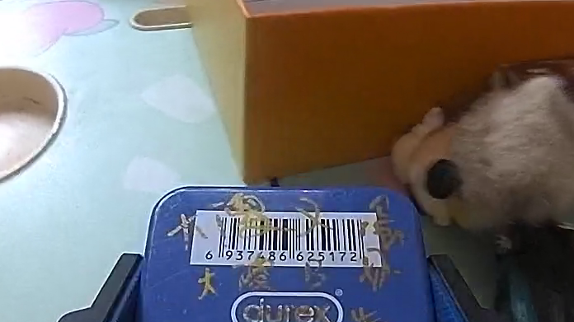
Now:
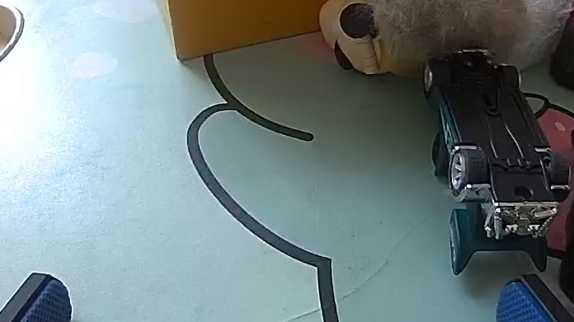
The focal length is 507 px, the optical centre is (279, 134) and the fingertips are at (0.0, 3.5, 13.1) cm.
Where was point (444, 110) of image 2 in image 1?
[516, 280]
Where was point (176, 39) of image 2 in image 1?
[245, 164]
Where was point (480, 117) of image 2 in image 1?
[548, 292]
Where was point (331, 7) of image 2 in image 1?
[407, 145]
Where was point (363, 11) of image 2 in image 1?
[450, 173]
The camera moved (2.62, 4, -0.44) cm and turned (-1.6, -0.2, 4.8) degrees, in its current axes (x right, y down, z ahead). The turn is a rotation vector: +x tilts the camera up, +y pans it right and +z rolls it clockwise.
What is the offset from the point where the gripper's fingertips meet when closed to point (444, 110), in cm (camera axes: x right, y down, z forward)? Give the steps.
Same point in image 1: (516, 280)
Lens distortion: too large to triangulate
Depth by eye ≈ 13.1 cm
Right of the camera = (x - centre x) * depth / focal length = (444 - 279) * 13.1 / 507 = 4.3 cm
Down from the camera = (y - centre y) * depth / focal length = (110 - 134) * 13.1 / 507 = -0.6 cm
Offset = (right, down, depth) - fingertips = (4.3, -0.6, 13.1) - (0.0, 3.5, 13.1) = (4.3, -4.1, 0.0) cm
Between the fingers? no
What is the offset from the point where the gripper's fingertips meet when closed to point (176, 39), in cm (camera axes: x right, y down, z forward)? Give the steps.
Same point in image 1: (245, 164)
Lens distortion: small
With the camera's turn undone = (245, 164) rotated by (1.6, 0.2, -4.8) degrees = (249, 152)
Shift in y = 152 - 39 = 113 px
Pixels from centre = 152 - 134 = 18 px
Depth = (focal length * move down - pixels from centre * move ahead) / shift = (507 * 4 - 18 * (-0.44)) / 113 = (2028 - (-7.92)) / 113 = 2035.92 / 113 = 18.0 cm
Right of the camera ≈ -3.8 cm
Down from the camera ≈ -3.5 cm
Offset = (right, down, depth) - fingertips = (-3.8, -3.5, 18.0) - (0.0, 3.5, 13.1) = (-3.8, -7.0, 4.9) cm
Between the fingers? no
